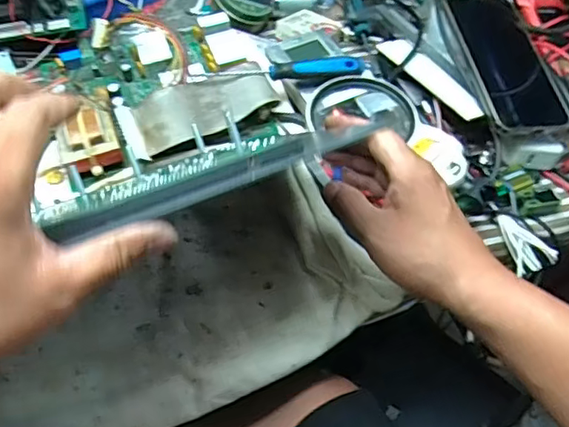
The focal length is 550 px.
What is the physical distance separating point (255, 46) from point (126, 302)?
0.285 m

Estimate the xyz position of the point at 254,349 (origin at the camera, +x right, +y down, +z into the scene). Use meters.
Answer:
(-0.022, 0.097, 0.397)

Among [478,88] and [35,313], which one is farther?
[478,88]

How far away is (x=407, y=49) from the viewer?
558mm

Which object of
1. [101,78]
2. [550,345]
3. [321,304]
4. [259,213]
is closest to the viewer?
[550,345]

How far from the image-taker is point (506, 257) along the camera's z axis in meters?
0.481

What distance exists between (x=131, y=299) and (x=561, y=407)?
0.286 metres

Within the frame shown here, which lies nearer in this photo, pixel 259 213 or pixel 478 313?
pixel 478 313

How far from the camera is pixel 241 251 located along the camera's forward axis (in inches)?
17.18

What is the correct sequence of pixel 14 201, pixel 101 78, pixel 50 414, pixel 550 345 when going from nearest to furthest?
pixel 14 201
pixel 550 345
pixel 50 414
pixel 101 78

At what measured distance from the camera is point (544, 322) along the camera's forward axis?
319mm

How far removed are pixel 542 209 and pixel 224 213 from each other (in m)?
0.289

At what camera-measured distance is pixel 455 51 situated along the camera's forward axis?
1.675 feet

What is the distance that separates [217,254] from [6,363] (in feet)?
0.537

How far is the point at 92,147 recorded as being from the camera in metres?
0.451

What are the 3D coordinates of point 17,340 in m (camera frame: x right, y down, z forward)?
(-0.105, 0.050, 0.216)

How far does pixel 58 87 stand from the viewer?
1.600 ft

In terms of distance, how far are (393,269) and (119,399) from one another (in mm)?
203

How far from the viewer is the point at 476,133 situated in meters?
0.533

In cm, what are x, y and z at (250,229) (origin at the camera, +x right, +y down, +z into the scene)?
(-2.7, 1.3, 44.8)

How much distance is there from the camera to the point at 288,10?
0.624 metres

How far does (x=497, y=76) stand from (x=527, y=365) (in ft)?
1.419

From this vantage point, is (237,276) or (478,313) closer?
(478,313)
